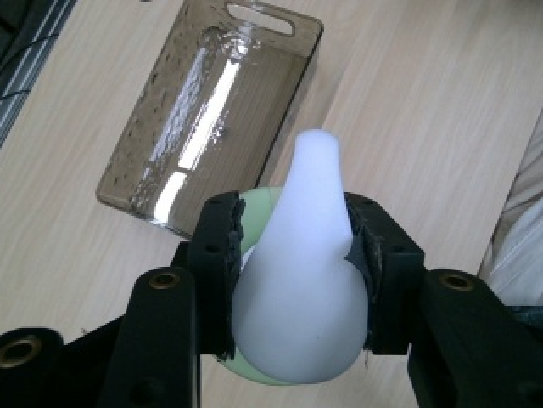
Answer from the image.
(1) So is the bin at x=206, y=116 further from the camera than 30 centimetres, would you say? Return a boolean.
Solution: true
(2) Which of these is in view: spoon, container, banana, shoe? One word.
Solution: Container
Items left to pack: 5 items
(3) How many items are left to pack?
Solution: 5 items
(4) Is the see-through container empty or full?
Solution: It looks empty
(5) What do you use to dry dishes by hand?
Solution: A dish towel
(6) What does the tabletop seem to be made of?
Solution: It seems to be made of light wood or a wood-look laminate.
